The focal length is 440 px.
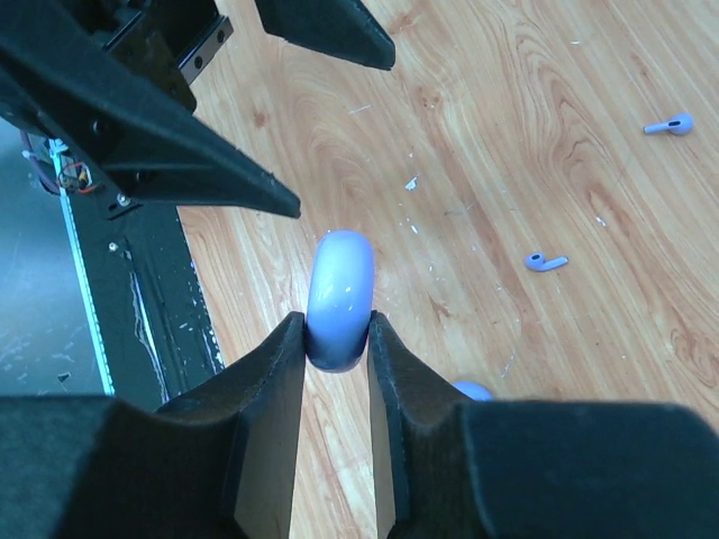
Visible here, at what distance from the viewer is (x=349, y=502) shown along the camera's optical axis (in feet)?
1.184

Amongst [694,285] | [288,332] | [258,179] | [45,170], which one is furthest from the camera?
[45,170]

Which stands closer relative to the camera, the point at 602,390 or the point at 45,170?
the point at 602,390

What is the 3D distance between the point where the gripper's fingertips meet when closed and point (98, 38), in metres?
0.142

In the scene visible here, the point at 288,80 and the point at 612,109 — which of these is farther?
the point at 288,80

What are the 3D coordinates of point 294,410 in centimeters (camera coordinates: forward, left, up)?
(11.8, 1.7, -3.9)

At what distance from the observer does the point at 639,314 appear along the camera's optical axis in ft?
1.105

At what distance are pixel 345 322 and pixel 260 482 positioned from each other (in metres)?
0.061

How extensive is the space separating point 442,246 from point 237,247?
0.195 m

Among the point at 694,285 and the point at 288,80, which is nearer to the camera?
the point at 694,285

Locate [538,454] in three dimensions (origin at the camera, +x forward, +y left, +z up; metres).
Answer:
(0.032, -0.013, -0.014)

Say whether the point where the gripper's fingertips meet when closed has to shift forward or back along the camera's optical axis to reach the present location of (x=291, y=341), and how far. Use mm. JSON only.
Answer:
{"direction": "back", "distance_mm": 34}

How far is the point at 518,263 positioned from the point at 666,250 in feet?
0.368

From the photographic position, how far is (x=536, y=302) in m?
0.355

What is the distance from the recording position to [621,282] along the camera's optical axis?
1.128 feet

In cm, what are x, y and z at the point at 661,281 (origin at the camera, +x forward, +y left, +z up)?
(33.7, -23.8, -1.1)

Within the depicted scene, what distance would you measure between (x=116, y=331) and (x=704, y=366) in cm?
51.3

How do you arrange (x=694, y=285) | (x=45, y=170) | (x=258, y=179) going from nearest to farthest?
(x=258, y=179) < (x=694, y=285) < (x=45, y=170)

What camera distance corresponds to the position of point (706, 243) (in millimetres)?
335

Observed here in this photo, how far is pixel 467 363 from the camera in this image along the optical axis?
359 millimetres

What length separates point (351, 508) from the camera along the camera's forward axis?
360 mm

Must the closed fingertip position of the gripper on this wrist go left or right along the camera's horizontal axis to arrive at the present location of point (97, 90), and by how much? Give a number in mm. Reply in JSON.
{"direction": "left", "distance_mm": 76}

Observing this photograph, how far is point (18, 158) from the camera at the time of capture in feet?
1.666

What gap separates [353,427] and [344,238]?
27.0cm

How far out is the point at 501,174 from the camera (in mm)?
380

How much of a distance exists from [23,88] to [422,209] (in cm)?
30.3

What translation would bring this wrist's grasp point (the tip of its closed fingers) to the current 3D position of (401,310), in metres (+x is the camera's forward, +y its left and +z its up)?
(0.230, -0.046, -0.018)
